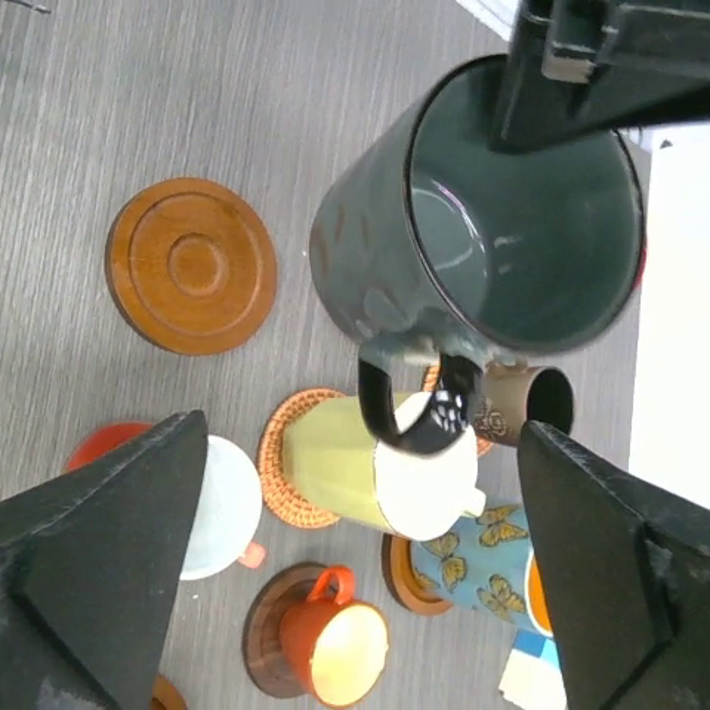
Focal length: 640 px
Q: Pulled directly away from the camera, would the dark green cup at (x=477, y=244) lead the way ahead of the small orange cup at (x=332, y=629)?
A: no
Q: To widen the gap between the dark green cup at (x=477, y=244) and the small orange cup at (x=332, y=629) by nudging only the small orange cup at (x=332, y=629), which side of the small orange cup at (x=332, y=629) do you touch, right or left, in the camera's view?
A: right
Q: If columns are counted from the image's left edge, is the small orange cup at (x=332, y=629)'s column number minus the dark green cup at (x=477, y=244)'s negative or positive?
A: negative
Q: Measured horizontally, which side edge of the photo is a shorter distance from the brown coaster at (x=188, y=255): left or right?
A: left
